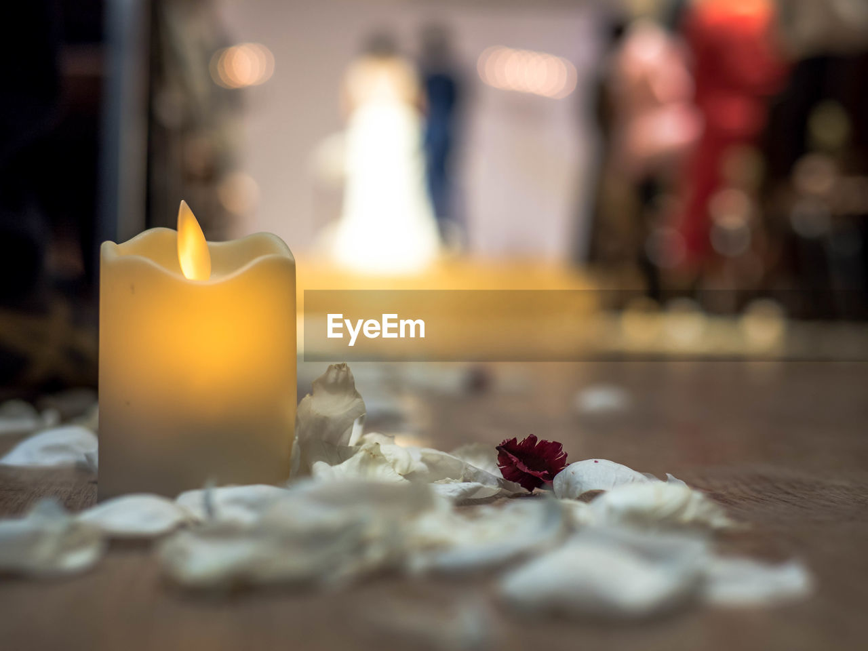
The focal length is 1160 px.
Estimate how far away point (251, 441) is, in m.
0.445
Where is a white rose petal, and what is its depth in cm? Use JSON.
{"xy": [136, 517], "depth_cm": 40.3}
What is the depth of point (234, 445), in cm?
44.2
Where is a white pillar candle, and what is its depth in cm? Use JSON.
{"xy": [194, 361], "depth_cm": 43.8}
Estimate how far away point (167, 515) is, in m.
0.406
